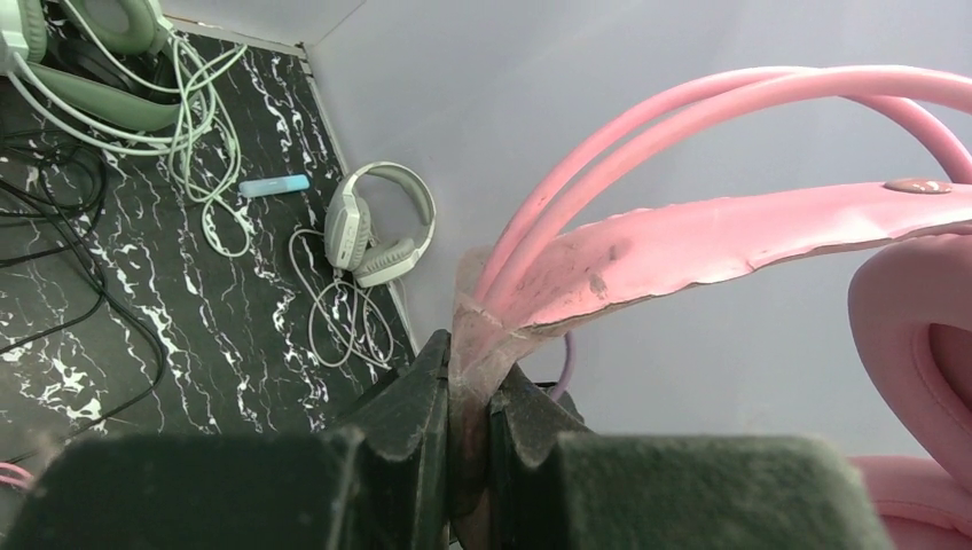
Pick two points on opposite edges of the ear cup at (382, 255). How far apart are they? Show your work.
True size ~ 10.0 cm
Opposite edges: (358, 267), (413, 242)
Apparent size = sqrt((413 - 358)**2 + (267 - 242)**2) = 60 px
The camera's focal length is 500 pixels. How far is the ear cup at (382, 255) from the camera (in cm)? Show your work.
Distance = focal length * true size / apparent size = 500 * 10.0 / 60 = 83.3 cm
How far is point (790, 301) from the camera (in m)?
0.66
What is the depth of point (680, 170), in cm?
68.4
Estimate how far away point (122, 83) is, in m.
0.54
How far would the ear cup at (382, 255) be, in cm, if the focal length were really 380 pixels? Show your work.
Distance = focal length * true size / apparent size = 380 * 10.0 / 60 = 63.3 cm
